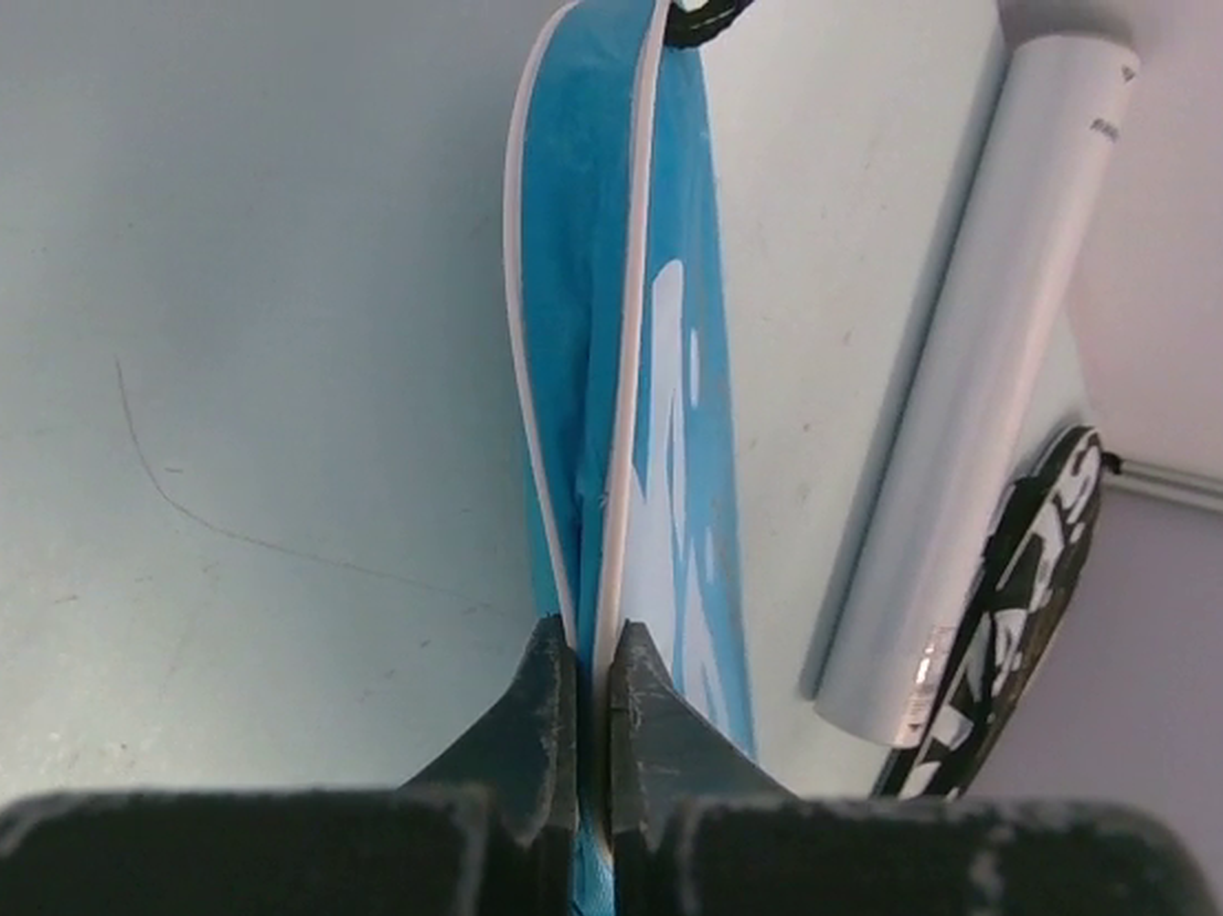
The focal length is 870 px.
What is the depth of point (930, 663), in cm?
49.7
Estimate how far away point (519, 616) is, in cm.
32.2
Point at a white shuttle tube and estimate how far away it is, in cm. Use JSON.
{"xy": [1067, 93], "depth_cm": 44.2}
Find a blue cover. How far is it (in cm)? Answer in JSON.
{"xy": [570, 387], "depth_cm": 13.6}
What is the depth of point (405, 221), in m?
0.238
